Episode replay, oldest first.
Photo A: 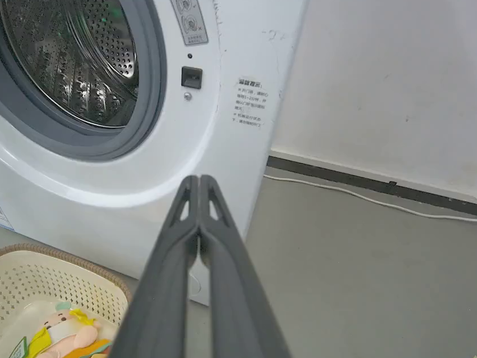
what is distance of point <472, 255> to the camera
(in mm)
796 mm

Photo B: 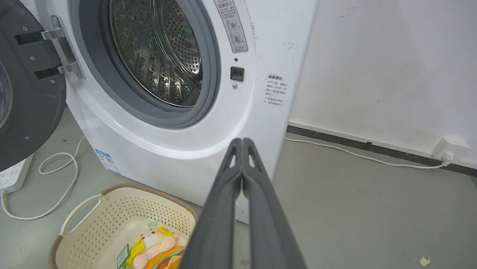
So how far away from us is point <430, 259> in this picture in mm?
499 mm

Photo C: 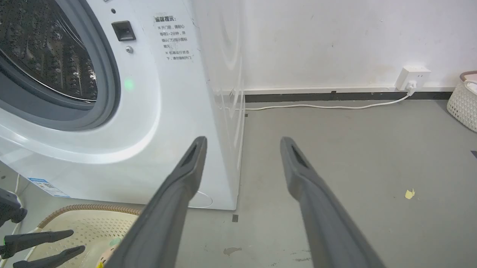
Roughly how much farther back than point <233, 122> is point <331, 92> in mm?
338 mm

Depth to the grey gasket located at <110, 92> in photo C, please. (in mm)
279 mm

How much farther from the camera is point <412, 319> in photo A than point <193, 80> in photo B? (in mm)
221 mm

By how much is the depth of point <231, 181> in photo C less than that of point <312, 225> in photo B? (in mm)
164 mm

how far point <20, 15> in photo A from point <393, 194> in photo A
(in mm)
1001 mm

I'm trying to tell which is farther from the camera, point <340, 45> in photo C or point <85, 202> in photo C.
point <340, 45> in photo C

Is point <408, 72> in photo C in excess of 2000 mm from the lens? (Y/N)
N

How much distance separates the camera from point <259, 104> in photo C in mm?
854 mm

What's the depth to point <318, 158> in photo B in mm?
797 mm

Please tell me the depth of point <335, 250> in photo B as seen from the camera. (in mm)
527 mm

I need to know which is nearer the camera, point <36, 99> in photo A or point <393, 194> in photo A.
point <36, 99> in photo A

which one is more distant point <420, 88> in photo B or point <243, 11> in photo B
point <420, 88> in photo B

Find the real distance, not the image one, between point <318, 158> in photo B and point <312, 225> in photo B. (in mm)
307 mm

